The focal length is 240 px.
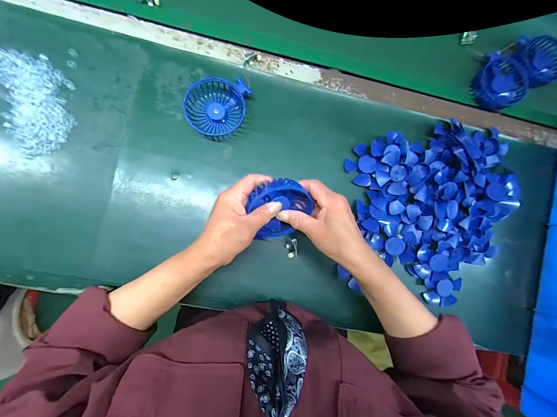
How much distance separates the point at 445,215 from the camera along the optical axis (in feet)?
1.298

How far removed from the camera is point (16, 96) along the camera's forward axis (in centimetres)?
35.0

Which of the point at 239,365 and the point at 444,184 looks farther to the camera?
the point at 444,184

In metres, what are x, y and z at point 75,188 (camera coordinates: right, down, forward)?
(-0.314, -0.032, 0.368)

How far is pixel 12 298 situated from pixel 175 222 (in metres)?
0.588

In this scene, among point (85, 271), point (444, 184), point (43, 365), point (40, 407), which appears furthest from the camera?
point (444, 184)

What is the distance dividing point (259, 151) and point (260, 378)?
311mm

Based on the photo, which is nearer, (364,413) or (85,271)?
(364,413)

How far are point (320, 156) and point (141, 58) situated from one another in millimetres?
331

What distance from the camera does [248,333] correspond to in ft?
0.894

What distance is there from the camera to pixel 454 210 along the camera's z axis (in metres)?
0.396

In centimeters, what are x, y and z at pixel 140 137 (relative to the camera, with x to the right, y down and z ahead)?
(-21.8, -11.2, 37.6)

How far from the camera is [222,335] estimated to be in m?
0.264

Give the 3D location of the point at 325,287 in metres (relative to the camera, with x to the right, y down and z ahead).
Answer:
(0.083, 0.140, 0.421)

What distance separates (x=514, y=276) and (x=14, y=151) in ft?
2.859

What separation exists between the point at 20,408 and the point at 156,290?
131 millimetres

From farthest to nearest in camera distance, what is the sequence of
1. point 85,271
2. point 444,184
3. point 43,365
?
point 444,184, point 85,271, point 43,365

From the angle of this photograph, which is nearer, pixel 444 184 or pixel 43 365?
pixel 43 365

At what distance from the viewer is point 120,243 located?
0.370 metres

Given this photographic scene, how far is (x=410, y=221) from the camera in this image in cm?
41.0

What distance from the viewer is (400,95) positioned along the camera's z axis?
438 millimetres

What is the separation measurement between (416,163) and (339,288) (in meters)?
0.251

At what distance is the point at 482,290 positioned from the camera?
50.3 cm
